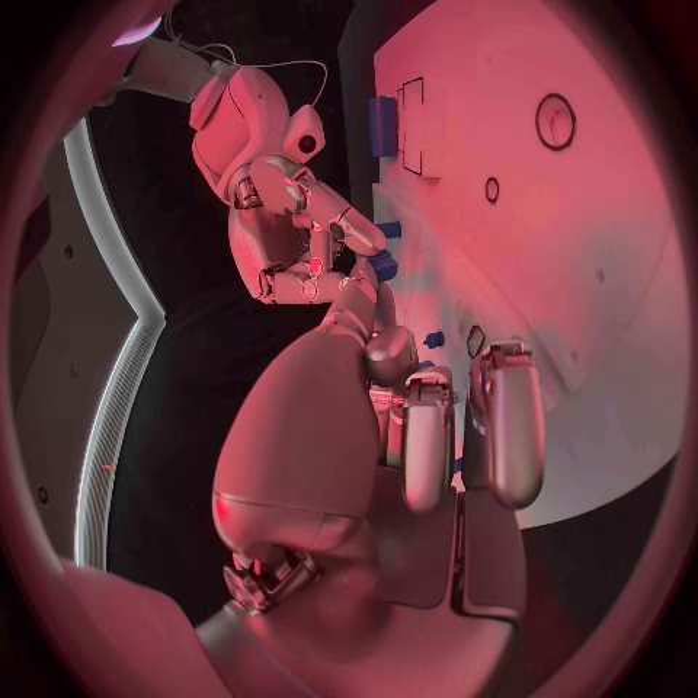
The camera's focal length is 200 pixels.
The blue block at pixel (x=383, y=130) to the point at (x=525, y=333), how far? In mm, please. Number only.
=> 219
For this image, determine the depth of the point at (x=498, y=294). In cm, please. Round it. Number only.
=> 10
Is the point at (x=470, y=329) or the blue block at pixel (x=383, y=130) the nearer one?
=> point at (x=470, y=329)
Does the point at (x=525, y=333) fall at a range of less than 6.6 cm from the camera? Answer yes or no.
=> No.
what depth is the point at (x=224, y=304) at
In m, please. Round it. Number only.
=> 1.11
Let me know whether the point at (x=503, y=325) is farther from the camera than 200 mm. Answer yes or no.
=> No.
